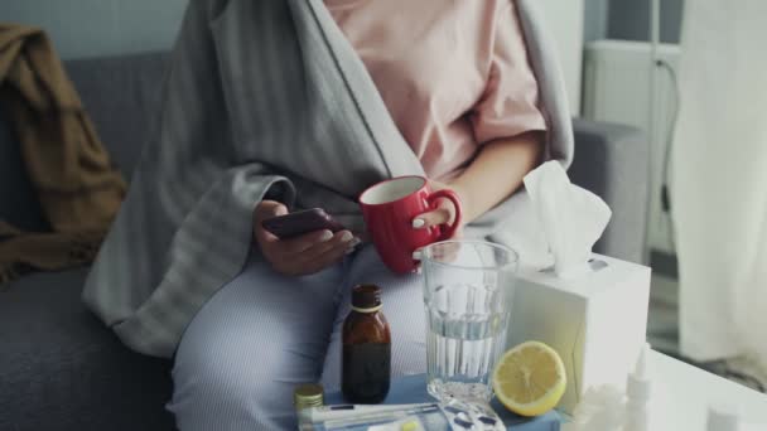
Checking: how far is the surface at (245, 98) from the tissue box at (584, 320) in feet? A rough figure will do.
Around 2 ft.
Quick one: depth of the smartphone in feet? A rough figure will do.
Around 5 ft.
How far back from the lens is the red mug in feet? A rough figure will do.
Around 5 ft.
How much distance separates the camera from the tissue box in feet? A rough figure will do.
Around 4 ft.
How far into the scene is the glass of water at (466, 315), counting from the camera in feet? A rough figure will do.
Around 4 ft.
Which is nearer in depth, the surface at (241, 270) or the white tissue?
The white tissue.
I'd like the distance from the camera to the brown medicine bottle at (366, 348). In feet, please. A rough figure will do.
Around 4 ft.
